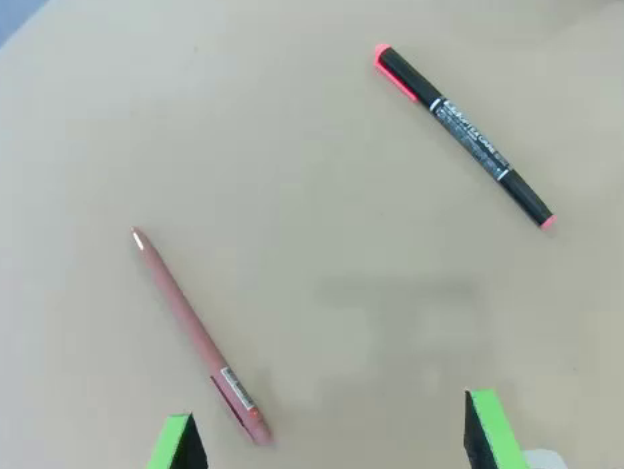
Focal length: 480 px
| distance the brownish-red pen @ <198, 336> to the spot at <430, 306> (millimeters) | 127 |
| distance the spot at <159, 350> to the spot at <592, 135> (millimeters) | 278 |
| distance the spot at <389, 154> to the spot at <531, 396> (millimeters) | 150 |
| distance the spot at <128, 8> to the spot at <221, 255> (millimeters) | 208 |
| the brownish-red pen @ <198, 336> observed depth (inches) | 10 |
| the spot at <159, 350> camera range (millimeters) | 265 |
